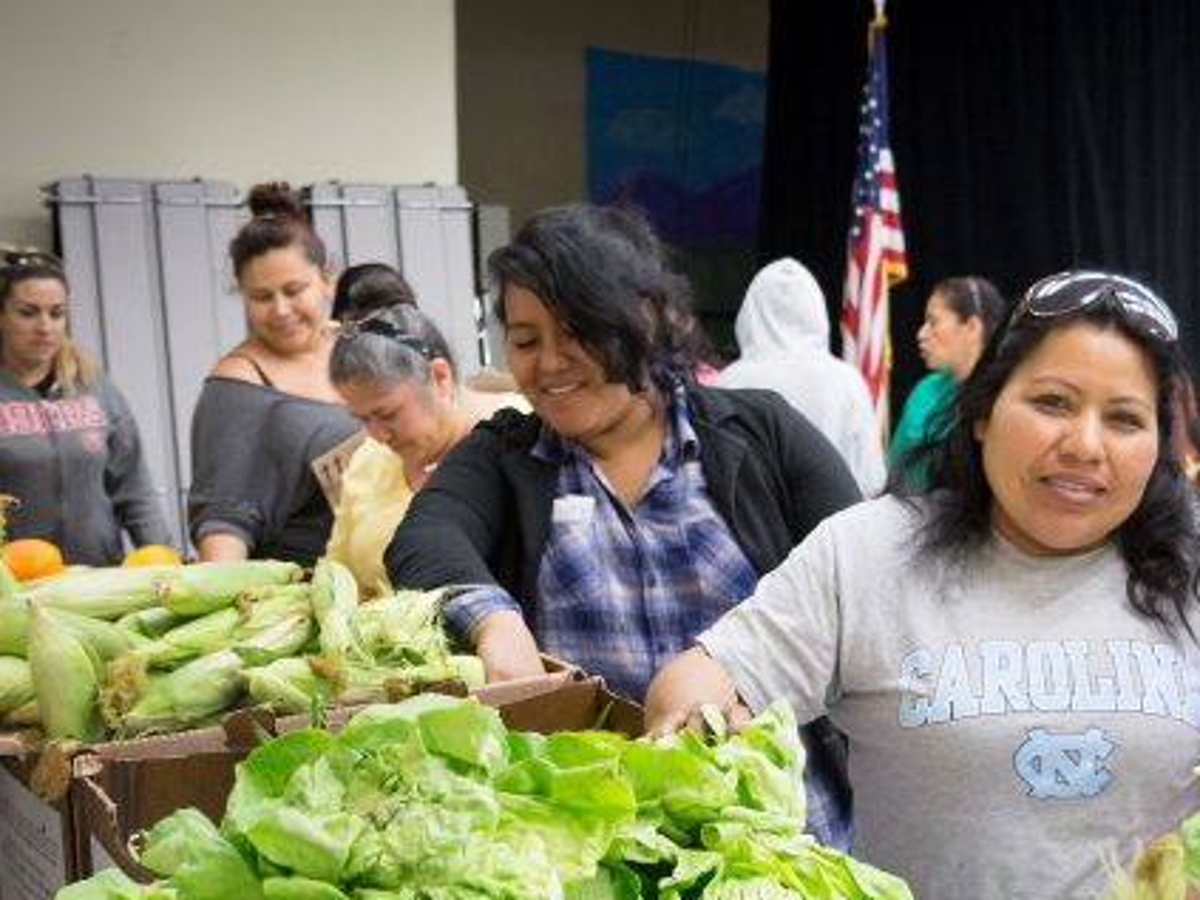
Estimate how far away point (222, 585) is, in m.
1.518
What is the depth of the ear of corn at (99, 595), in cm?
150.4
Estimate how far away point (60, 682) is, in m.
1.329
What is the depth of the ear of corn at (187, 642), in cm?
143.7
